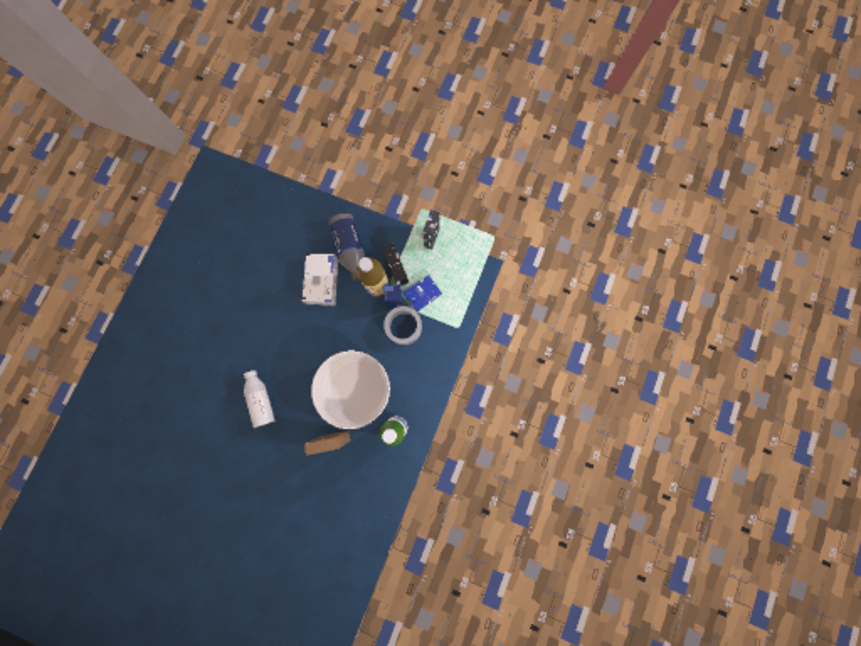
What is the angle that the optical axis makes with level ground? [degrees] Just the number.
82
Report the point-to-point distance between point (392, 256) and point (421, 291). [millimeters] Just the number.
123
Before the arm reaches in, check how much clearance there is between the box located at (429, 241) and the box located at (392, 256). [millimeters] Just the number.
77
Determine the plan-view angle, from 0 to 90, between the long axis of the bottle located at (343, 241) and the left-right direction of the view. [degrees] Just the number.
72
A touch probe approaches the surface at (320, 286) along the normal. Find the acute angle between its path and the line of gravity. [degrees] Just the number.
0
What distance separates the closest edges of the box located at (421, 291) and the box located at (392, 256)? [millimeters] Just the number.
17
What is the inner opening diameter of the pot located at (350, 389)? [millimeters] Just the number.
188
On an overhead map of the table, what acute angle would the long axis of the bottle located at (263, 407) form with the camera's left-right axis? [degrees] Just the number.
71
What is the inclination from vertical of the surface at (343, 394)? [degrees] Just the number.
90
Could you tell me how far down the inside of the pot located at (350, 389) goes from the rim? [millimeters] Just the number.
96
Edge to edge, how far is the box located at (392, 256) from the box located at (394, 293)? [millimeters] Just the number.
19
